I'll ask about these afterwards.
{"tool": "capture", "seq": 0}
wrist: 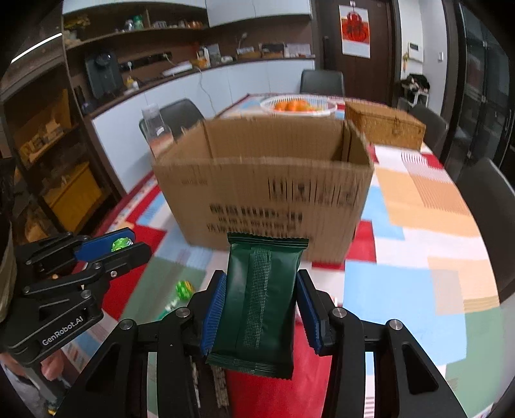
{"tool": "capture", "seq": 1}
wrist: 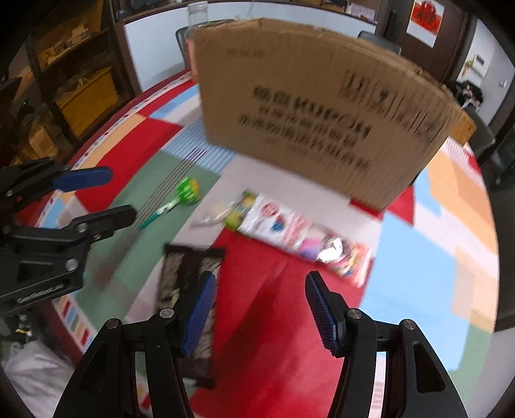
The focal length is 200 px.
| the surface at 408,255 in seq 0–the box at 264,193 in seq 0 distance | 24.7 cm |
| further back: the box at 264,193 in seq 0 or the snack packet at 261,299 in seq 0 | the box |
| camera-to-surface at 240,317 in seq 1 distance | 15.3 cm |
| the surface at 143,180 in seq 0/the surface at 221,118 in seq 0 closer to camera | the surface at 221,118 in seq 0 |
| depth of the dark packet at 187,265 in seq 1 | 15.6 cm |
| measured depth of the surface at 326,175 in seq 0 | 15.7 cm |
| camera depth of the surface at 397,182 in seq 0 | 36.4 cm |
